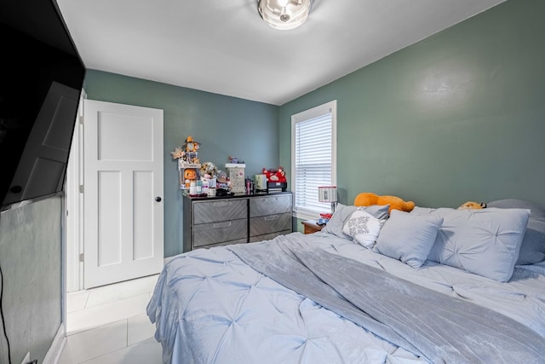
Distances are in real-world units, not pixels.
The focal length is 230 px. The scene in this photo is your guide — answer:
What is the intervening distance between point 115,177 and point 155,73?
137cm

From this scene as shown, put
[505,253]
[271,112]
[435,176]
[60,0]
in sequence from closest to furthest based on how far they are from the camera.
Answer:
[505,253]
[60,0]
[435,176]
[271,112]

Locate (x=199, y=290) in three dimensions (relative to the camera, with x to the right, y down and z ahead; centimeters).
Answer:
(-37, 55, 119)

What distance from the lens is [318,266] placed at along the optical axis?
1.48 m

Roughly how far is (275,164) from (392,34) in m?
2.54

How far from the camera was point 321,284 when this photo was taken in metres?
1.27

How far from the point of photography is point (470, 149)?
1957 mm

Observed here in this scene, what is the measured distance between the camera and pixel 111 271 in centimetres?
282

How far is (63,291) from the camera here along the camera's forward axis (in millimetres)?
1888

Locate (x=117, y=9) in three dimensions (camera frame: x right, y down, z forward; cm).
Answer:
(-120, -133, 182)

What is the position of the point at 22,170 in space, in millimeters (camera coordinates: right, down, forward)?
(-954, -42, 896)

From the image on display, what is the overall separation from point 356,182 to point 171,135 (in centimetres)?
257

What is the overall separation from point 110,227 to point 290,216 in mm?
2454

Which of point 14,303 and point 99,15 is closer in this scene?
point 14,303

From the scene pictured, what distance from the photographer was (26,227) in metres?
1.30

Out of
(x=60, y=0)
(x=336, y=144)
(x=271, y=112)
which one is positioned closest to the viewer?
(x=60, y=0)

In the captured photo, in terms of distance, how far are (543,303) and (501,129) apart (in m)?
1.30

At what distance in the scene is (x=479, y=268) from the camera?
1.39 meters

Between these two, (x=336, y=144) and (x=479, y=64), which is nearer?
(x=479, y=64)

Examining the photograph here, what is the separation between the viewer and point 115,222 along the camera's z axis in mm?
2854

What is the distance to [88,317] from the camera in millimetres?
2160

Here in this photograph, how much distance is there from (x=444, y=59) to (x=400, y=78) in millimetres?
400
